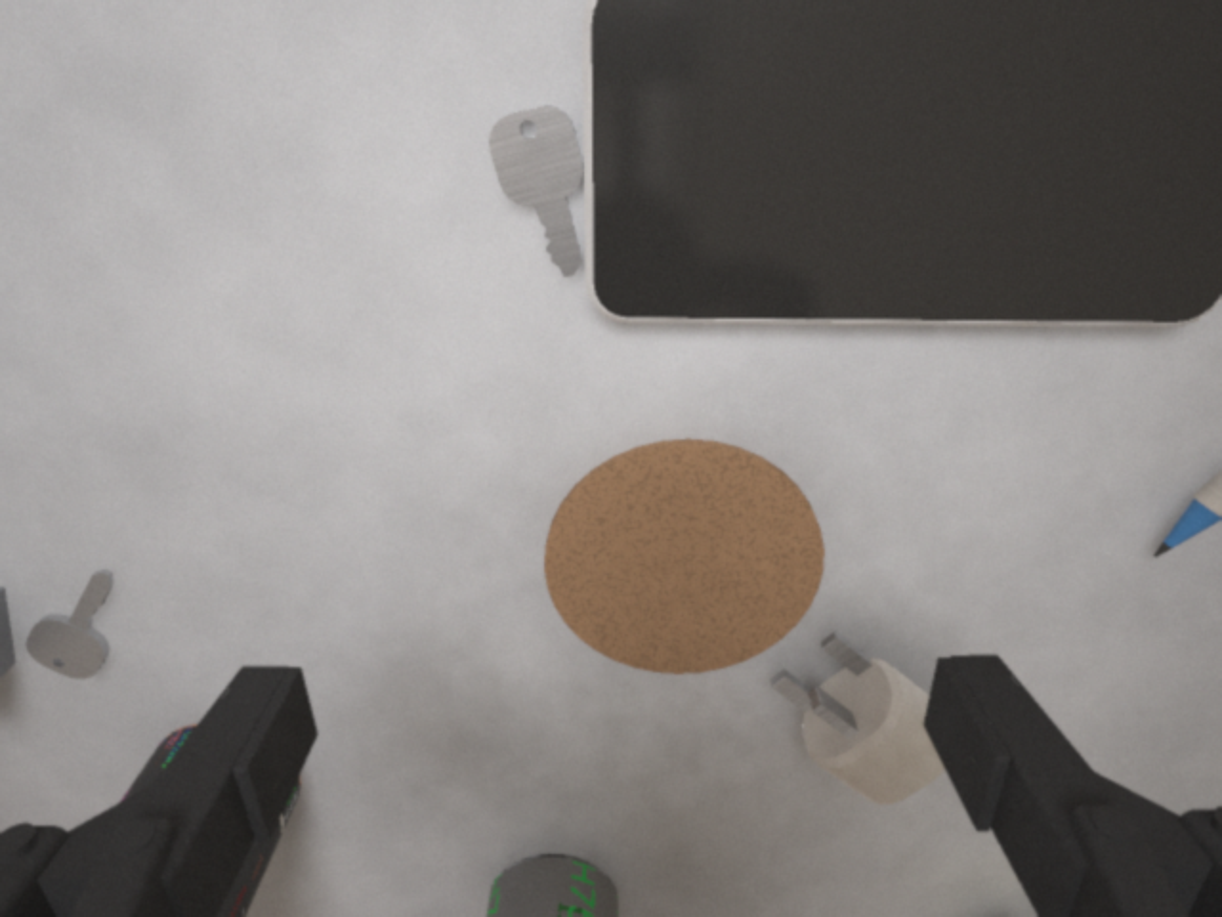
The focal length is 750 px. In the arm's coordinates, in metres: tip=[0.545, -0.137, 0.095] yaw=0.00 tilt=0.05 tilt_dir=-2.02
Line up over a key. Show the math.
Key: pixel (543, 174)
Going straight down, the gripper lands at: (621, 440)
Error right in the image: about -0.018 m
Error up in the image: about 0.073 m
Image right, in the arm's axes = (cos(yaw), sin(yaw)) = (cos(0.00), sin(0.00)) = (1.000, 0.000)
Image up, in the arm's axes = (-sin(yaw), cos(yaw)) = (0.000, 1.000)
Move = error right * image right + error up * image up = -0.018 * (1.000, 0.000) + 0.073 * (0.000, 1.000) = (-0.018, 0.073) m
New position = tip + move = (0.545, -0.137) + (-0.018, 0.073) = (0.527, -0.064) m
Distance to move = sqrt((-0.018)^2 + 0.073^2) = 0.075 m
Lined up before moving (within 0.02 m)? 0.075 >= 0.02, so no
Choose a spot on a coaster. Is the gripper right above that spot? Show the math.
Coaster: pixel (684, 556)
Going straight down, the gripper lands at: (621, 440)
Error right in the image: about 0.019 m
Error up in the image: about -0.037 m
Image right, in the arm's axes = (cos(yaw), sin(yaw)) = (cos(0.00), sin(0.00)) = (1.000, 0.000)
Image up, in the arm's axes = (-sin(yaw), cos(yaw)) = (0.000, 1.000)
Move = error right * image right + error up * image up = 0.019 * (1.000, 0.000) + (-0.037) * (0.000, 1.000) = (0.019, -0.037) m
New position = tip + move = (0.545, -0.137) + (0.019, -0.037) = (0.564, -0.174) m
Distance to move = sqrt(0.019^2 + (-0.037)^2) = 0.042 m
Lined up (within 0.02 m)? 0.042 >= 0.02, so no
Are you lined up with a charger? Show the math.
Charger: pixel (865, 725)
Going straight down, the gripper lands at: (621, 440)
Error right in the image: about 0.074 m
Error up in the image: about -0.084 m
Image right, in the arm's axes = (cos(yaw), sin(yaw)) = (cos(0.00), sin(0.00)) = (1.000, 0.000)
Image up, in the arm's axes = (-sin(yaw), cos(yaw)) = (0.000, 1.000)
Move = error right * image right + error up * image up = 0.074 * (1.000, 0.000) + (-0.084) * (0.000, 1.000) = (0.074, -0.084) m
New position = tip + move = (0.545, -0.137) + (0.074, -0.084) = (0.619, -0.221) m
Distance to move = sqrt(0.074^2 + (-0.084)^2) = 0.112 m
Lined up (within 0.02 m)? 0.112 >= 0.02, so no
